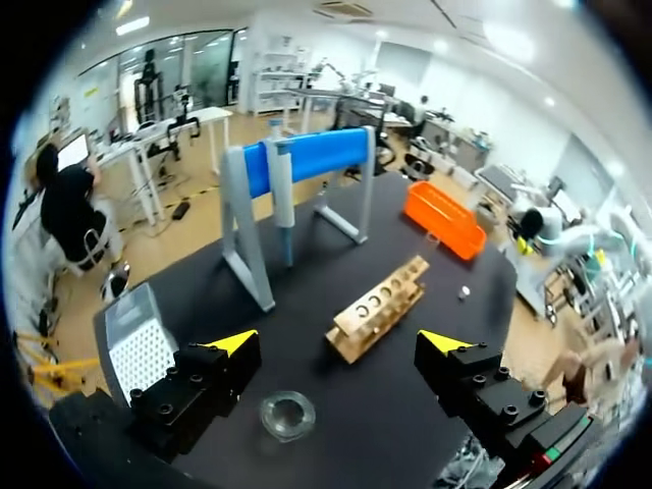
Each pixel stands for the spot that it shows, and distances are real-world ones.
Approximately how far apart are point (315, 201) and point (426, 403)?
0.584 m

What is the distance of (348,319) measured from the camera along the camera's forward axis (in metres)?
0.312

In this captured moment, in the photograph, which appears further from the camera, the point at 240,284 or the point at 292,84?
the point at 292,84

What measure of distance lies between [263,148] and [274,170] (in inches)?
1.38

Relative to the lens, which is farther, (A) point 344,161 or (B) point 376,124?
(B) point 376,124

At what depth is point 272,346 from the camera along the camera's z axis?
33.7 centimetres

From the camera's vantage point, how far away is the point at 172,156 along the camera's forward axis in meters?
2.081

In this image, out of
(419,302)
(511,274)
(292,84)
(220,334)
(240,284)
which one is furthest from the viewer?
(292,84)

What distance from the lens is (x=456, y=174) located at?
3.110 meters

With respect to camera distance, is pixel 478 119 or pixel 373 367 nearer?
pixel 373 367

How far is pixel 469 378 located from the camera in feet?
0.207

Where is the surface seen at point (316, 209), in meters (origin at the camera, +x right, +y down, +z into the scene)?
(-0.056, -0.127, 0.587)

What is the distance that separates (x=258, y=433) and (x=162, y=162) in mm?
3136

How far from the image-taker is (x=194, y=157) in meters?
2.115

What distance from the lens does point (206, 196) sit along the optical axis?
1678 millimetres

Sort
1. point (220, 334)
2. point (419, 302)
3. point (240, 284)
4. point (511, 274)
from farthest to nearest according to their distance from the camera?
point (511, 274) > point (419, 302) > point (240, 284) > point (220, 334)

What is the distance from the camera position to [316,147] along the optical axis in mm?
298

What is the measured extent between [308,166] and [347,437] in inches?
17.05

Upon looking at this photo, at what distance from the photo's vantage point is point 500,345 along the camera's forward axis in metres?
0.417

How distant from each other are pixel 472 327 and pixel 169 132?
6.132 feet

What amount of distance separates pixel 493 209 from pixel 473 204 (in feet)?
5.417

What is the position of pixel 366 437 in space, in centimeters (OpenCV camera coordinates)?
(4.8, 29.9, 25.9)

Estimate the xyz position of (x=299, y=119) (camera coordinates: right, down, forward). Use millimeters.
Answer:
(-733, -2638, 3568)
